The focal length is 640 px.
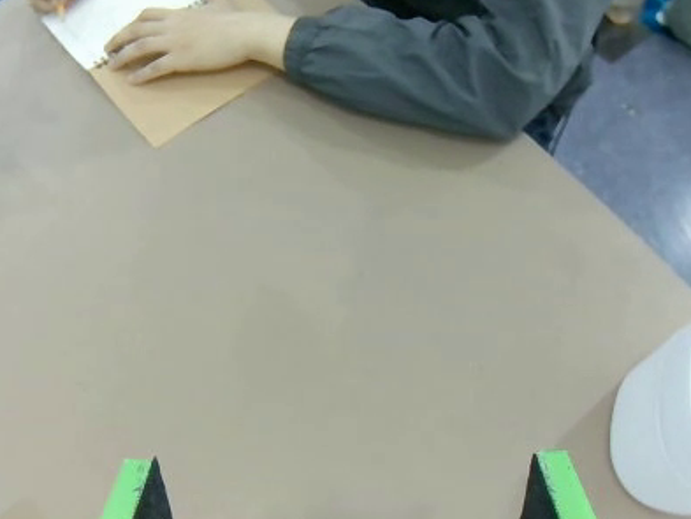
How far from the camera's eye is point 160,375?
0.49 m

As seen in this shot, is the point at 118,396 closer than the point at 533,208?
Yes

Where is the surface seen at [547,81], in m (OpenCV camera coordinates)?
(0.180, -0.160, 0.538)

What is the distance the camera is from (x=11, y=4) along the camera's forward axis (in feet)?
2.31

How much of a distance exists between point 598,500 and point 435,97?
365 mm

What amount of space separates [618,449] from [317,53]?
429 mm

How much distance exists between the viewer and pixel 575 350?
505 millimetres

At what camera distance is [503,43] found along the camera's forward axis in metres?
0.54

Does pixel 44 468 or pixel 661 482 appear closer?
pixel 661 482

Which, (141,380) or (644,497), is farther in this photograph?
(141,380)

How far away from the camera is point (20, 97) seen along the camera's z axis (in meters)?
0.63

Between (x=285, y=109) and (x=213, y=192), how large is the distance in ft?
0.37

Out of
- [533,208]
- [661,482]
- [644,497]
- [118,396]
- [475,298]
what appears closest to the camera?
[661,482]

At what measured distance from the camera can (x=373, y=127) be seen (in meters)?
0.60

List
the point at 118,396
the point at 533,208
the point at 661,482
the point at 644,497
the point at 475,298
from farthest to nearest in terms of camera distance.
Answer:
the point at 533,208, the point at 475,298, the point at 118,396, the point at 644,497, the point at 661,482

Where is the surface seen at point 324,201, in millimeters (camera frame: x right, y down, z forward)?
(-19, -52, 567)

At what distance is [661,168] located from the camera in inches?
67.24

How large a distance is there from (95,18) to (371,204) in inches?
16.03

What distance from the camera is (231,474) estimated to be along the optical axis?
1.502ft

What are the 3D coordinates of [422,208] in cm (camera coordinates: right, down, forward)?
(6.8, -4.5, 56.4)

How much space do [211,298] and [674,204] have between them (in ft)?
5.09

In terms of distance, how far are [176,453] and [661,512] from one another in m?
0.39

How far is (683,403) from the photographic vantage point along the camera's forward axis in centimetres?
35.9
